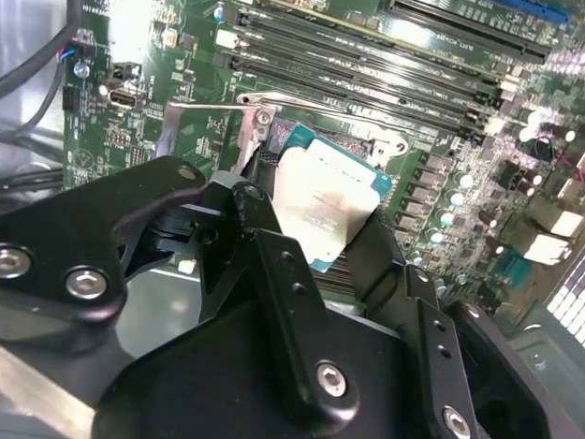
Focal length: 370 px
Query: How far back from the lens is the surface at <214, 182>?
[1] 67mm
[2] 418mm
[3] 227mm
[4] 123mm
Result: [4] 123mm
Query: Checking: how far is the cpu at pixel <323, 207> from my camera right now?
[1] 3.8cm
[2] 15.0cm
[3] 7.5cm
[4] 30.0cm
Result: [2] 15.0cm
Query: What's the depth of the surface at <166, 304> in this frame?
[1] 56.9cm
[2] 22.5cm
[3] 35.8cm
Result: [2] 22.5cm
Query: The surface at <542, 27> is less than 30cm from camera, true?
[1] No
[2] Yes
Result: [2] Yes
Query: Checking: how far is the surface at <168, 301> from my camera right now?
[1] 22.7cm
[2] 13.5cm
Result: [1] 22.7cm
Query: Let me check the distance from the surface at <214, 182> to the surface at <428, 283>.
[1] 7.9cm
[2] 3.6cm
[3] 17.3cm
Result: [1] 7.9cm
